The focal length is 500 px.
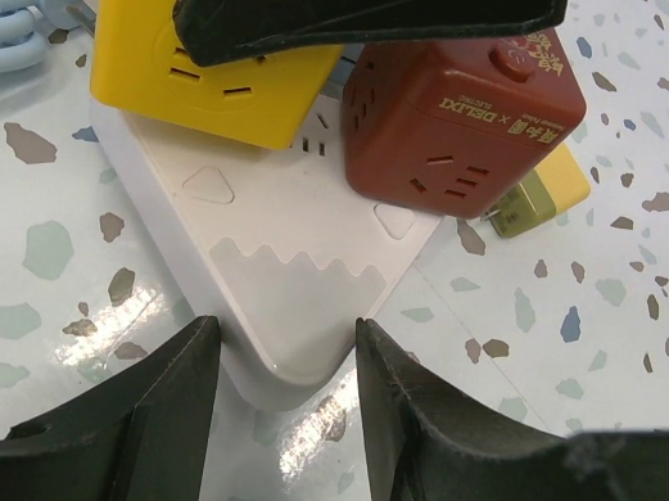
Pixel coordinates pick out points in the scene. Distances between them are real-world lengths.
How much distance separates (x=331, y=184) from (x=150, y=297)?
0.076 metres

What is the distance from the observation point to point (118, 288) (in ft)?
0.567

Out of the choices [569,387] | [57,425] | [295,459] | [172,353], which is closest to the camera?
[57,425]

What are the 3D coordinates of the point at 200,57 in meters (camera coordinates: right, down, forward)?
(-0.031, -0.044, 0.113)

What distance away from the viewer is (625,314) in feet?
0.863

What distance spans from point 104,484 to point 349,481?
13.6cm

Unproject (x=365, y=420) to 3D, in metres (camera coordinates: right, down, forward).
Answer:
(0.007, 0.041, 0.122)

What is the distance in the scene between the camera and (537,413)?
0.224 metres

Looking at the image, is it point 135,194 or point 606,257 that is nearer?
point 135,194

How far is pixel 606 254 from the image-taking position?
0.271 meters

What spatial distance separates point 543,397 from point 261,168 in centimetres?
16.3

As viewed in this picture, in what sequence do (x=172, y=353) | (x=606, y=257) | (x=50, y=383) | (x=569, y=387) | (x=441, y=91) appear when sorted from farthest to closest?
(x=606, y=257), (x=569, y=387), (x=50, y=383), (x=441, y=91), (x=172, y=353)

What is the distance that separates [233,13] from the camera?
10.5 centimetres

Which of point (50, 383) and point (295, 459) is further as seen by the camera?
point (295, 459)

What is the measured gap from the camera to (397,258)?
17.0 cm

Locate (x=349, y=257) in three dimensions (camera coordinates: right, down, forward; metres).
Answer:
(0.005, 0.002, 0.161)

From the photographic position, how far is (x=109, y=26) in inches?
4.37

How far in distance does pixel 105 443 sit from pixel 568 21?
1.180 ft

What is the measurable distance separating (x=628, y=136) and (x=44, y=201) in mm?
319

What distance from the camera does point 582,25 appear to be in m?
0.329

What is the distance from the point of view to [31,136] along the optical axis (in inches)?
6.95

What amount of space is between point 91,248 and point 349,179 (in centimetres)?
9.4

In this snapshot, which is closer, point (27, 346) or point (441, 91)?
point (441, 91)
